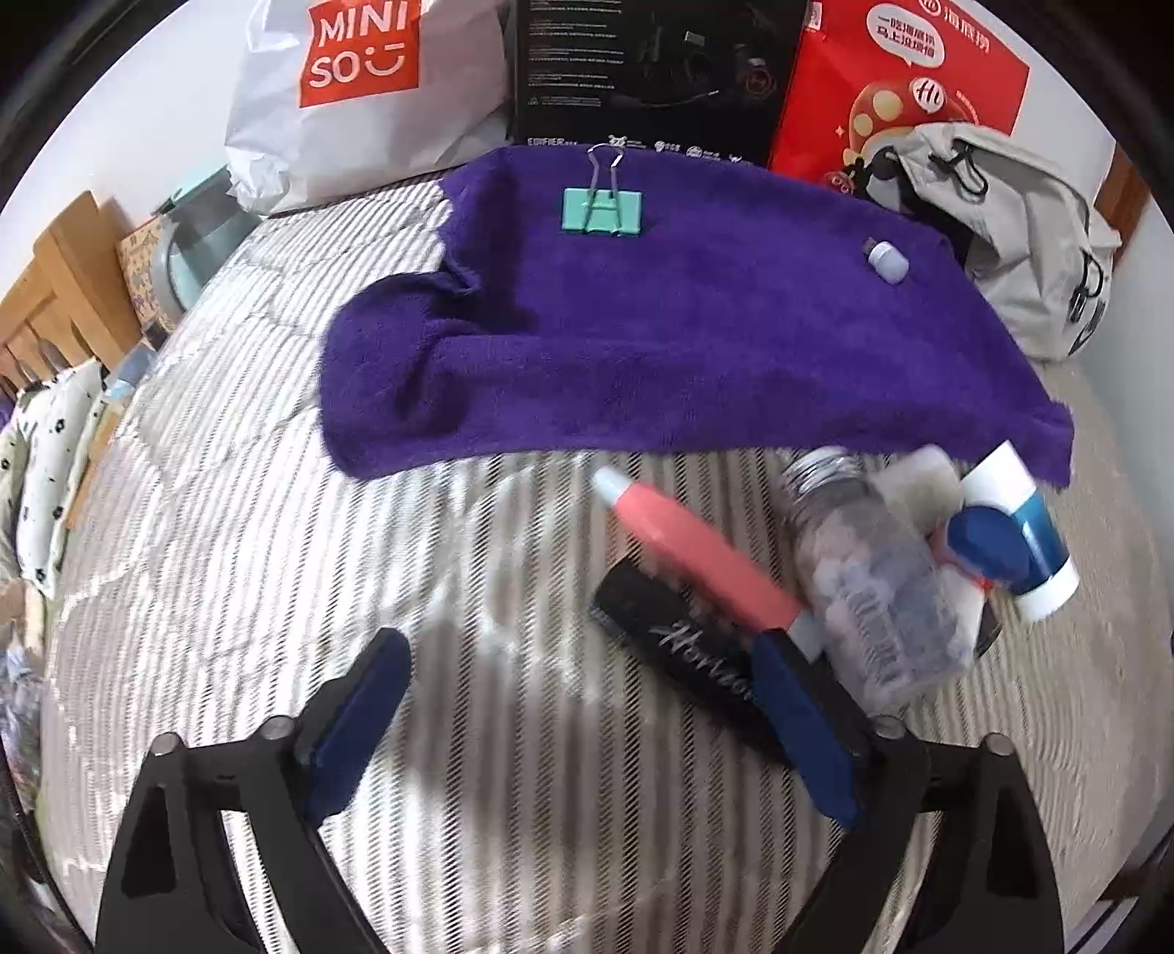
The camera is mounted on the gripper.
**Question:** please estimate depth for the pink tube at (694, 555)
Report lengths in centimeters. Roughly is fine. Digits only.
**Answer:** 13

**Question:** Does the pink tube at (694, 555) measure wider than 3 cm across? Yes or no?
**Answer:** no

